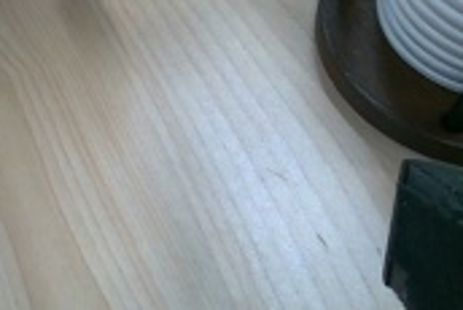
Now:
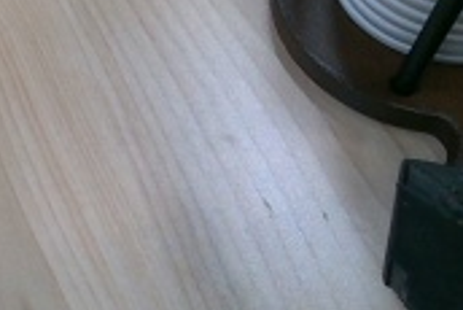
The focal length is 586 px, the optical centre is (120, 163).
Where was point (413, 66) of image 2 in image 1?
out of view
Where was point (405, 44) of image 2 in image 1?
[458, 83]
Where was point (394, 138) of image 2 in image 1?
hidden
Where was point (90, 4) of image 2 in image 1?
[137, 38]
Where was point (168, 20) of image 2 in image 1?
[215, 55]
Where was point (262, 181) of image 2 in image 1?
[315, 216]
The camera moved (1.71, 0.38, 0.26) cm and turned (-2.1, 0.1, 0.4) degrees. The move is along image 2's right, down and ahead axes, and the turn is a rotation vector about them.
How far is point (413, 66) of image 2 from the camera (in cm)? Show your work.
Match in image 1: out of view, so can't triangulate
Depth by eye: about 16.5 cm
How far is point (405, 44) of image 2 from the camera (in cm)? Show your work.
Match in image 1: (458, 83)
Lens distortion: small
Corrected for the turn = (458, 83) rotated by (2.1, -0.1, -0.4) degrees = (458, 59)
Shift in x = 458 - 405 = 53 px
Pixels from centre = 458 - 120 = 338 px
Depth = (focal length * move right - pixels from centre * move ahead) / shift = (586 * 1.71 - 338 * 0.26) / 53 = (1002.06 - 87.88) / 53 = 914.18 / 53 = 17.2 cm
